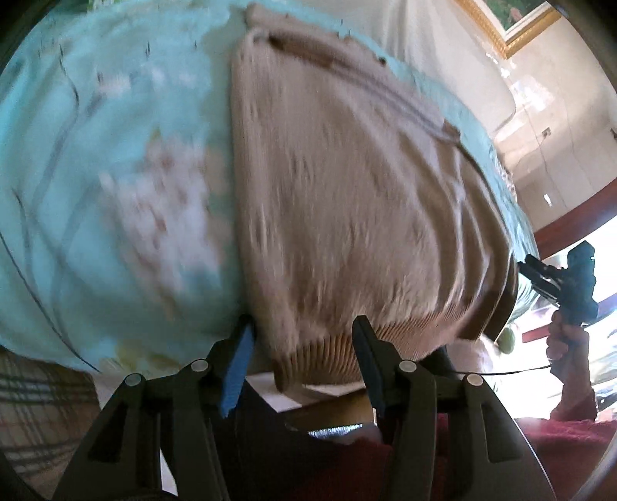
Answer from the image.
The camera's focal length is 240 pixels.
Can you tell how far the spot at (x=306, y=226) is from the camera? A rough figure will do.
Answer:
13 cm
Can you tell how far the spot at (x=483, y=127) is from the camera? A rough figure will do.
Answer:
77 cm
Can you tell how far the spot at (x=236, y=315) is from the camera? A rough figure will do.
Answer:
11 cm
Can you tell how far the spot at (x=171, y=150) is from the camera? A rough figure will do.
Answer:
10 cm
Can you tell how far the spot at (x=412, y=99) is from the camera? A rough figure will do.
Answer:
30 cm
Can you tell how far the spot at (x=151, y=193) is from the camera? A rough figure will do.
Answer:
10 cm
